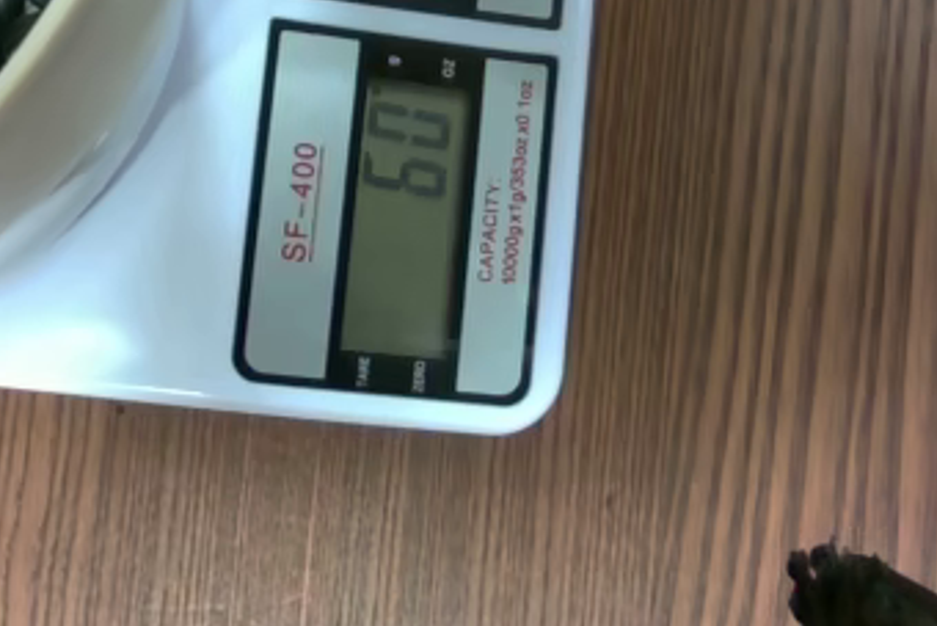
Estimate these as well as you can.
Query: How long does the display at pixel (406, 246) measure from end to end?
Result: 5.0 cm
Query: In the real world, how wide is the display at pixel (406, 246)?
Result: 2.0 cm
Query: distance camera the display at pixel (406, 246)
Result: 16.7 cm
